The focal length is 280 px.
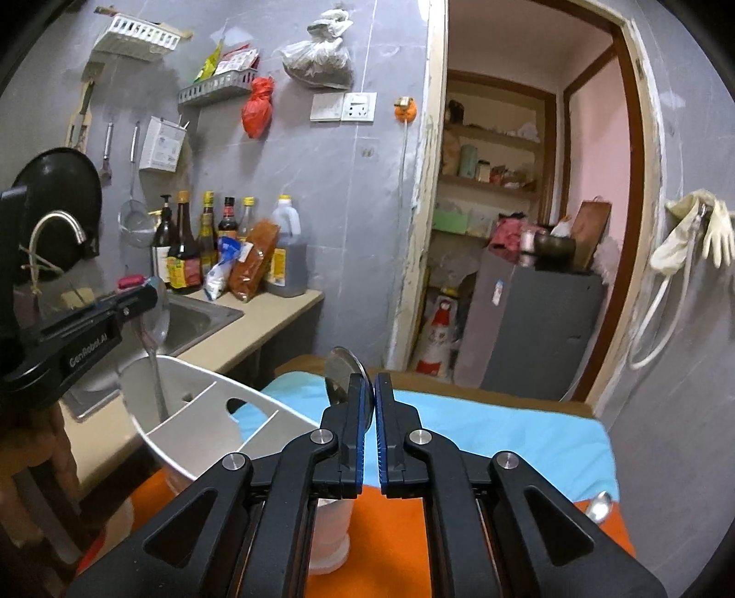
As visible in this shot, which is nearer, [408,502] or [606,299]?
[408,502]

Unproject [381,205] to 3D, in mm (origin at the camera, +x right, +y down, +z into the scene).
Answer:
(39, -247, 660)

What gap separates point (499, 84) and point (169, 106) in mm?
1940

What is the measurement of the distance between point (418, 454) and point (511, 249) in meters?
1.632

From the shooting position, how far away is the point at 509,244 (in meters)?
1.443

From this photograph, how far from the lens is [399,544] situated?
173 millimetres

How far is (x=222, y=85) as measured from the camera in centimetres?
52.1

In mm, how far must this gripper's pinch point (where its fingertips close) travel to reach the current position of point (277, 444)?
79

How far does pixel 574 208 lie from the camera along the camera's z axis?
125.0 cm

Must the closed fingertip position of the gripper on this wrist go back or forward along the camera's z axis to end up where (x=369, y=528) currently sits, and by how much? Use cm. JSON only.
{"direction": "forward", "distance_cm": 5.8}

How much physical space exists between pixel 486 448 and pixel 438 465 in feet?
0.890

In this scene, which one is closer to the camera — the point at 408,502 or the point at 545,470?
the point at 408,502

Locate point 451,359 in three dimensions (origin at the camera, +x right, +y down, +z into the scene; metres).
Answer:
(0.552, 0.335, 1.720)

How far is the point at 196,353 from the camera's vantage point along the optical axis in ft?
1.315

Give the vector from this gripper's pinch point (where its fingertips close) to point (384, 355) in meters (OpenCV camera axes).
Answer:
(0.054, 0.099, 0.657)

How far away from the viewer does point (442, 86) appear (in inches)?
21.19

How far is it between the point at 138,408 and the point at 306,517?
185 mm

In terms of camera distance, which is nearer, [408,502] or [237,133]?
[408,502]

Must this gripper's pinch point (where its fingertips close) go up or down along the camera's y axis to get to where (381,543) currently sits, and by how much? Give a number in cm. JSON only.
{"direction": "down", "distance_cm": 16.1}

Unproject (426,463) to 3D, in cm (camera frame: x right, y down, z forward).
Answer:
(1.7, 4.3, 6.8)

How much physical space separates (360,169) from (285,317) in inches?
15.67

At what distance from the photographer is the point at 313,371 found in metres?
0.384

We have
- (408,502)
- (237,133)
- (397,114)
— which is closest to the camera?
(408,502)

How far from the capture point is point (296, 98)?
23.74 inches

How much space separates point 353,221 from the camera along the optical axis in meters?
0.687

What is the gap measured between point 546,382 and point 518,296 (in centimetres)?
46.1

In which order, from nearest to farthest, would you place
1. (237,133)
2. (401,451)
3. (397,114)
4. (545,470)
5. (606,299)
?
(401,451) → (545,470) → (397,114) → (237,133) → (606,299)
